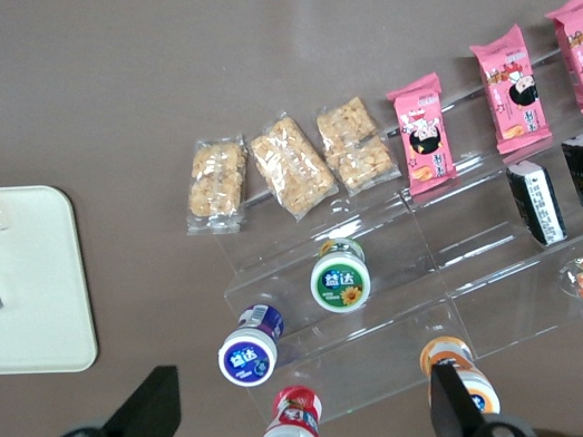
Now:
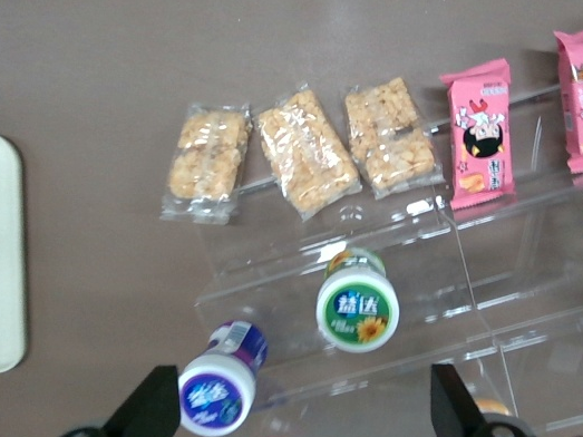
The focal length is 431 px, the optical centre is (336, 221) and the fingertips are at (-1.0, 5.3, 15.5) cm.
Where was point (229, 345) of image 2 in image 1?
[253, 321]
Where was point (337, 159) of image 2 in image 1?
[316, 170]
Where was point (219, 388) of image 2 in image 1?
[250, 352]
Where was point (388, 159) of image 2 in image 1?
[355, 165]
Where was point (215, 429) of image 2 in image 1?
[253, 381]
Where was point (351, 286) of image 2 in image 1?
[332, 267]
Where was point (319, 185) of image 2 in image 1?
[305, 192]
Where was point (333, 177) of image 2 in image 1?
[315, 184]
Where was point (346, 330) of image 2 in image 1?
[333, 298]
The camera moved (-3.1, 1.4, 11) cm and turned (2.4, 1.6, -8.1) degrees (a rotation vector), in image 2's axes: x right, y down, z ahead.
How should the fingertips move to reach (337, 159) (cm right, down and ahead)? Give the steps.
Match in image 1: (316, 170)
Lens distortion: small
Corrected for the turn = (316, 170) rotated by (-2.4, -1.6, 8.1) degrees = (310, 185)
Shift in x = 310 − 337 = -27 px
Pixels from centre = 310 − 336 = -26 px
Depth = (focal length × move right − pixels from centre × move ahead) / shift = (431 × (-3.1) − (-26) × 11) / (-27) = (-1336.1 − (-286)) / (-27) = -1050.1 / (-27) = 38.9 cm
Right of the camera = (x − centre x) × depth / focal length = (337 − 336) × 38.9 / 431 = 0.1 cm
Down from the camera = (y − centre y) × depth / focal length = (159 − 221) × 38.9 / 431 = -5.6 cm
From the fingertips = (right, down, depth) − fingertips = (0.1, -5.6, 38.9) − (-1.0, 5.3, 15.5) = (1.1, -10.9, 23.4) cm
Is that point where the fingertips would close? no
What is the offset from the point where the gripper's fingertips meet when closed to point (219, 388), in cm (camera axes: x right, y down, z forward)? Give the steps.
Match in image 1: (250, 352)
Lens distortion: small
Corrected for the turn = (250, 352) rotated by (-2.4, -1.6, 8.1) degrees = (217, 358)
Shift in y = 358 − 388 = -30 px
Pixels from centre = 358 − 221 = 137 px
Depth = (focal length × move down − pixels from centre × move ahead) / shift = (431 × 1.4 − 137 × 11) / (-30) = (603.4 − 1507) / (-30) = -903.6 / (-30) = 30.1 cm
Right of the camera = (x − centre x) × depth / focal length = (219 − 336) × 30.1 / 431 = -8.2 cm
Down from the camera = (y − centre y) × depth / focal length = (388 − 221) × 30.1 / 431 = 11.7 cm
From the fingertips = (right, down, depth) − fingertips = (-8.2, 11.7, 30.1) − (-1.0, 5.3, 15.5) = (-7.2, 6.4, 14.6) cm
Is that point where the fingertips would close? no
